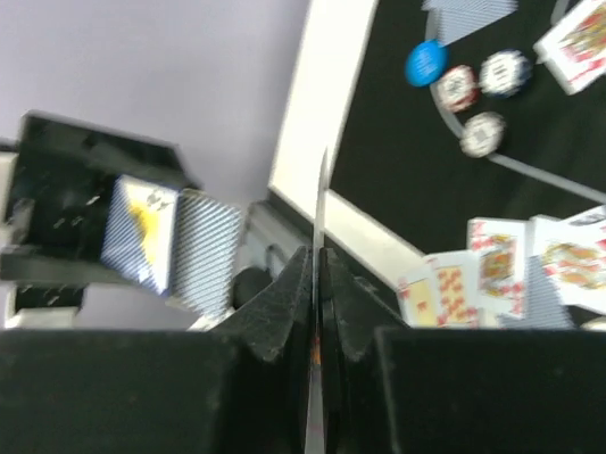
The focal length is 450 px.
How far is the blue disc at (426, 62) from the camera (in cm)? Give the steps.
Real span: about 5.2 cm
Edges: (412, 85), (439, 44)
Span in pixels = sqrt((439 - 412)^2 + (85 - 44)^2) = 49 px
Distance = focal length * real span / span in pixels = 450 * 5.2 / 49 = 47.8 cm
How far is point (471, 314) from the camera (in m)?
0.446
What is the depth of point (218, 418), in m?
0.035
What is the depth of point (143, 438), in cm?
2.9
